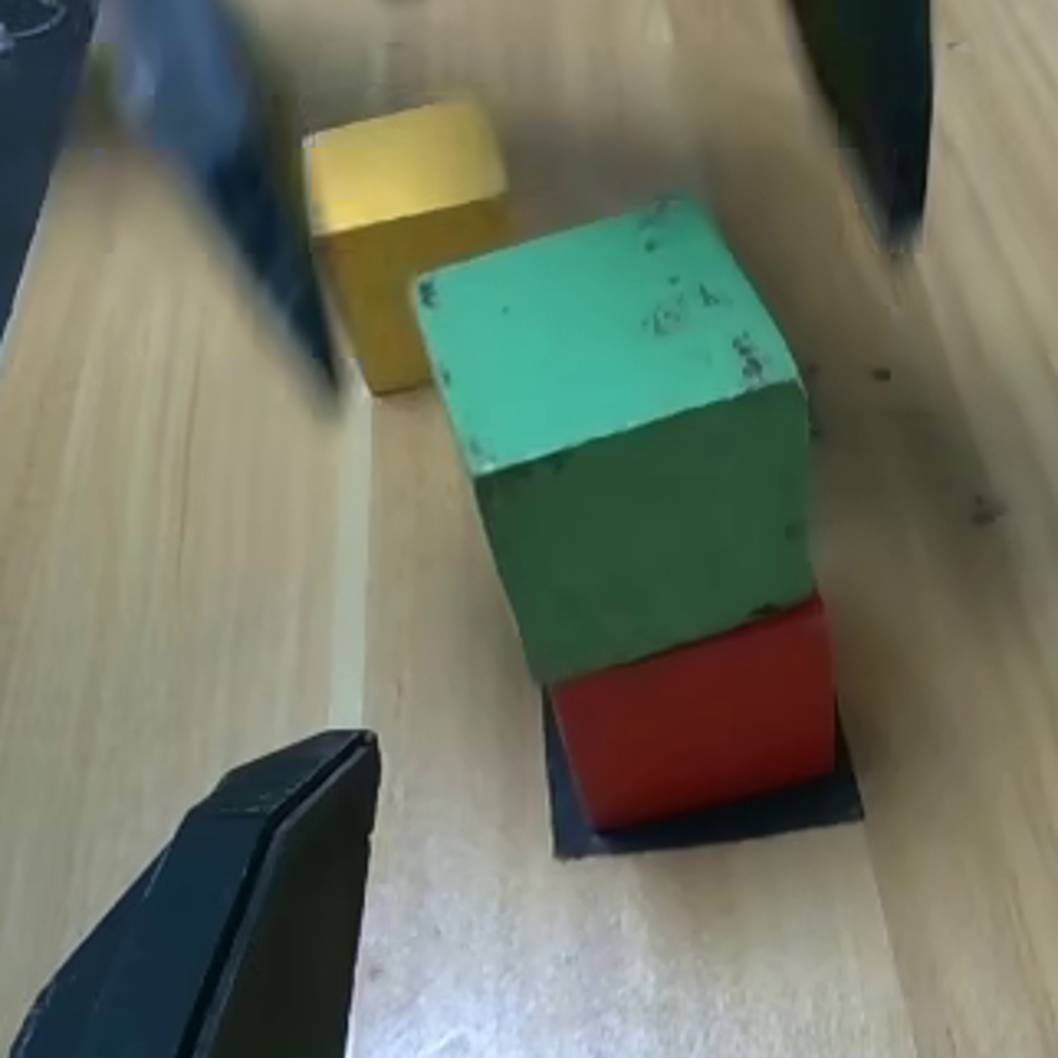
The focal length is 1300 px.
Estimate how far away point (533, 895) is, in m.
0.200
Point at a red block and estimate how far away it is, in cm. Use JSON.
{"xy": [711, 724], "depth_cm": 18.9}
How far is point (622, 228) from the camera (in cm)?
16.8
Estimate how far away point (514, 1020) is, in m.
0.188
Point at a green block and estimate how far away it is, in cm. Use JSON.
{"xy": [609, 356], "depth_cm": 15.4}
